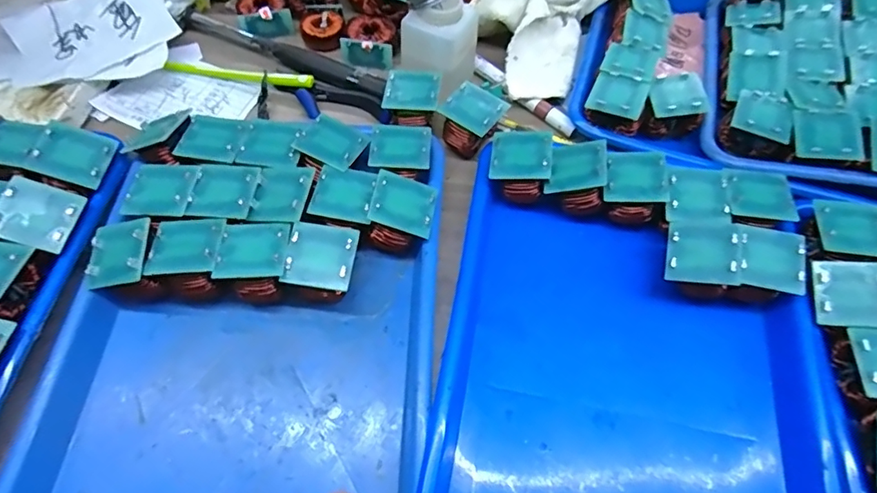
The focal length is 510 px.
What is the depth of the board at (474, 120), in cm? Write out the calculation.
Endpoints: (491, 92), (449, 147)
True span: about 6.0 cm
Span in the image = sqrt((491 - 449)^2 + (147 - 92)^2) = 69 px
Depth = focal length * true span / span in the image = 510 * 6.0 / 69 = 44.3 cm
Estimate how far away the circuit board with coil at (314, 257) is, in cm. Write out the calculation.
Endpoints: (328, 225), (312, 299)
True span: about 5.5 cm
Span in the image = sqrt((328 - 312)^2 + (299 - 225)^2) = 76 px
Depth = focal length * true span / span in the image = 510 * 5.5 / 76 = 36.9 cm
